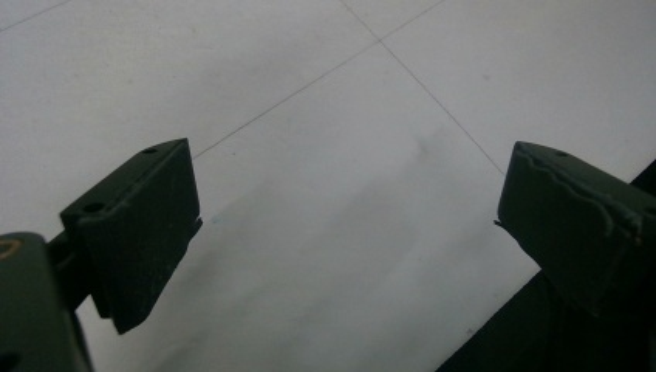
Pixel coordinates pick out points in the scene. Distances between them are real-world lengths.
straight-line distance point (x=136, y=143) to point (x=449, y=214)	4.7 inches
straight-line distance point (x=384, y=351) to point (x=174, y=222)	3.1 inches
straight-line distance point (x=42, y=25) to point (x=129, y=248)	5.2 inches
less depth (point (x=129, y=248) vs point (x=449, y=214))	point (x=129, y=248)
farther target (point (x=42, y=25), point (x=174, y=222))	point (x=42, y=25)
